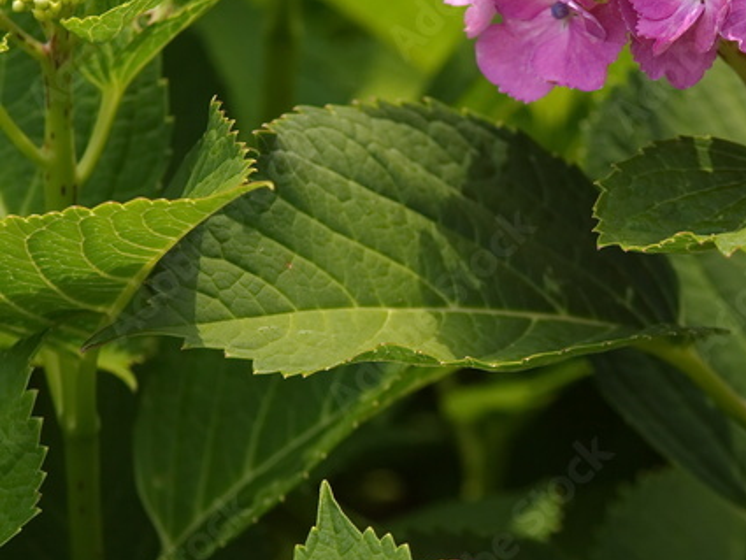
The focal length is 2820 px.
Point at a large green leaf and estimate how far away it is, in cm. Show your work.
Location: (408, 255)
Edge pixels: (165, 265), (655, 265)
Apparent size = 655 - 165 = 490 px
True size ~ 11.3 cm
Distance = focal length * true size / apparent size = 2820 * 11.3 / 490 = 65.0 cm
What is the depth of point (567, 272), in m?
0.666
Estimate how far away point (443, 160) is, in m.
0.671
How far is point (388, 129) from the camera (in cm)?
66.5
